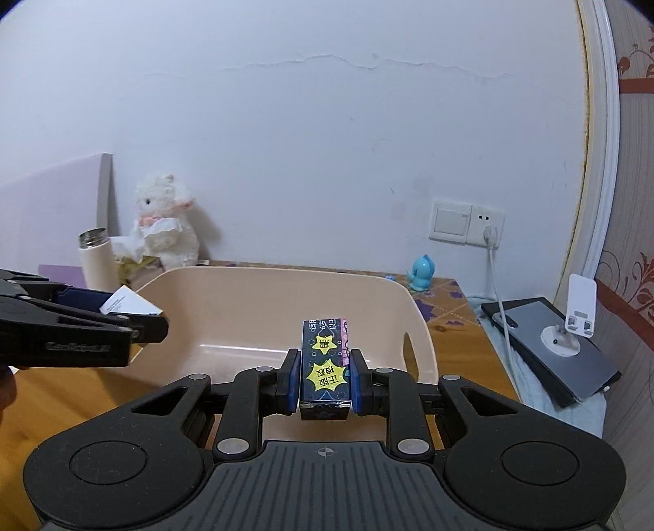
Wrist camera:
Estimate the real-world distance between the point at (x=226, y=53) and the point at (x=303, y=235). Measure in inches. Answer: 17.8 inches
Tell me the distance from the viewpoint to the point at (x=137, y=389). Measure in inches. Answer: 7.3 inches
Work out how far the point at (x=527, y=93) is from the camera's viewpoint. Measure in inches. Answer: 17.7 inches
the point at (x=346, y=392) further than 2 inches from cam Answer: Yep
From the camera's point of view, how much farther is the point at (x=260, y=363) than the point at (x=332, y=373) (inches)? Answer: 10.1 inches
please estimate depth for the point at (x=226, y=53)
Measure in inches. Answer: 18.9 inches
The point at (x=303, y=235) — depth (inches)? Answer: 25.7 inches
